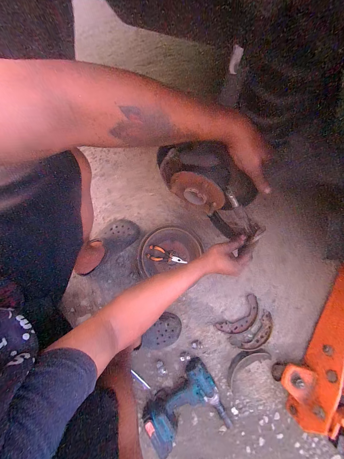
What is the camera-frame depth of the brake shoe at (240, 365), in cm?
60.5
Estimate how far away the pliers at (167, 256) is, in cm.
68.0
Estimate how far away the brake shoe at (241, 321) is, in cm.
64.5
